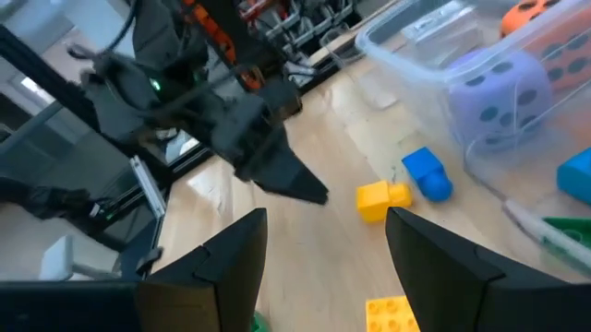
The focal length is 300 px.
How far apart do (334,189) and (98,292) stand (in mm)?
391

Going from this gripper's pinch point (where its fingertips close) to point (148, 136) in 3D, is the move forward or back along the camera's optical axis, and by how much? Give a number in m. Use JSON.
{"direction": "forward", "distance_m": 0.158}

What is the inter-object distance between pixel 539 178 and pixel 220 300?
32.8 cm

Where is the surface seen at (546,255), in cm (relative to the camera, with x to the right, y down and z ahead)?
(19.9, 7.1, 23.6)

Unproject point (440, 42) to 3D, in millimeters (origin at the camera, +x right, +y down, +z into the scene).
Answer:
(215, -187, 443)

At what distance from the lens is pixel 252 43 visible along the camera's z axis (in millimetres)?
587

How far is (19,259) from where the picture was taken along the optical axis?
2.983 meters

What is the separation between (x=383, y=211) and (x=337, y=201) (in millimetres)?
81

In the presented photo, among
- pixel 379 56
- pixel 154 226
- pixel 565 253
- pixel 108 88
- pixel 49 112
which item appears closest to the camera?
pixel 565 253

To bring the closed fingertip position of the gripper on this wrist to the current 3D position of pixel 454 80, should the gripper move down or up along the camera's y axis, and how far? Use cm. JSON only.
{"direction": "up", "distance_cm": 8.0}

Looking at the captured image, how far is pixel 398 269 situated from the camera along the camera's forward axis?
0.095m

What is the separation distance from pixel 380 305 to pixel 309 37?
2143 mm

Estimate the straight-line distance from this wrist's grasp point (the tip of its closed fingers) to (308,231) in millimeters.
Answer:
291

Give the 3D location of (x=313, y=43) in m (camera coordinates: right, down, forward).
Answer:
(0.119, -0.905, 2.177)

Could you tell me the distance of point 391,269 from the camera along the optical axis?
0.297 m

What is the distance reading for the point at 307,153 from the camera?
514 millimetres

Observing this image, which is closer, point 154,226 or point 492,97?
point 492,97

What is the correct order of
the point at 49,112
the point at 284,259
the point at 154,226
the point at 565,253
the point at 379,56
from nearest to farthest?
1. the point at 565,253
2. the point at 379,56
3. the point at 284,259
4. the point at 154,226
5. the point at 49,112

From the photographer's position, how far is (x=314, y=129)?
0.552m

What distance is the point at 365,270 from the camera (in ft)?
1.021

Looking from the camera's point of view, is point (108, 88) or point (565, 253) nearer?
point (565, 253)

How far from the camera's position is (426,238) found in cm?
7.7

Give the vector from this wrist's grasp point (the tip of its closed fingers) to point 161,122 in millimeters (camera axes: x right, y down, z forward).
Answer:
(-130, -58, 152)

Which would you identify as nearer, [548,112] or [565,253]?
[565,253]

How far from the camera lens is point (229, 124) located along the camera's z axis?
9.44 inches

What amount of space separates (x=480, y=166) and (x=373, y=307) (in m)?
0.190

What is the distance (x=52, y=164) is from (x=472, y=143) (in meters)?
1.353
